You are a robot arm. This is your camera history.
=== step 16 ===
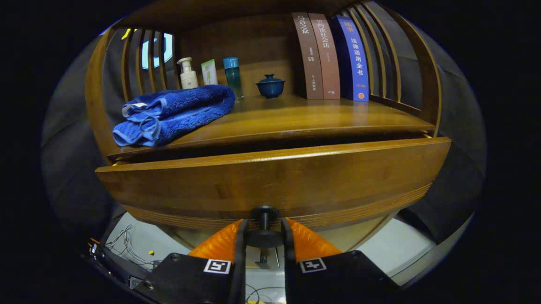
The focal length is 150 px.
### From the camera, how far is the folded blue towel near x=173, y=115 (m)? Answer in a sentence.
That's 0.164 m.

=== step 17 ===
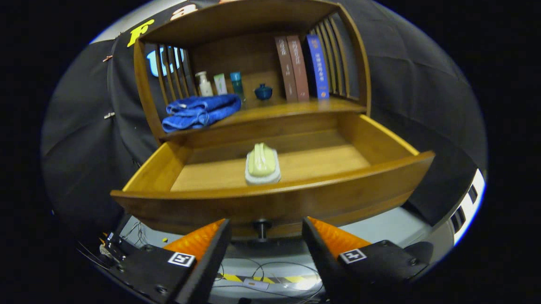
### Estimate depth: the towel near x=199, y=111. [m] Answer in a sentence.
I'd estimate 0.335 m.

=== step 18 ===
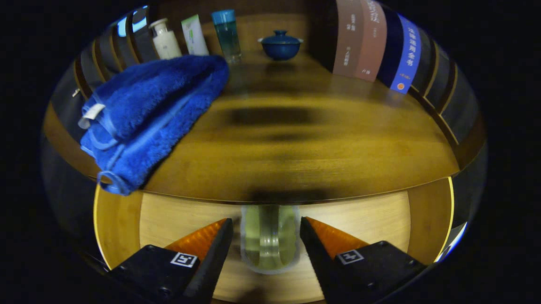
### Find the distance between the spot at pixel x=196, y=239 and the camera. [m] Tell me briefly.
Roughly 0.080 m from the viewpoint.

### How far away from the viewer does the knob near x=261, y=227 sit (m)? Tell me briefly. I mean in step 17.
Roughly 0.147 m from the viewpoint.

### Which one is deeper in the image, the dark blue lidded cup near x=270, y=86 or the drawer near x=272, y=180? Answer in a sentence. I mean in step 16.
The dark blue lidded cup is further.

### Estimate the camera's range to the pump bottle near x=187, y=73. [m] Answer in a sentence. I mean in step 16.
Its depth is about 0.313 m.

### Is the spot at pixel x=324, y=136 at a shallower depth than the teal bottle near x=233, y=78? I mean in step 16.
yes

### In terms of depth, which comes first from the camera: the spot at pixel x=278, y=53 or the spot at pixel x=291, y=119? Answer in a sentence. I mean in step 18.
I'd say the spot at pixel x=291, y=119.

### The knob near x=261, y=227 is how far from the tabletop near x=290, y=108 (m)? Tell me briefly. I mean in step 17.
Somewhere around 0.310 m.

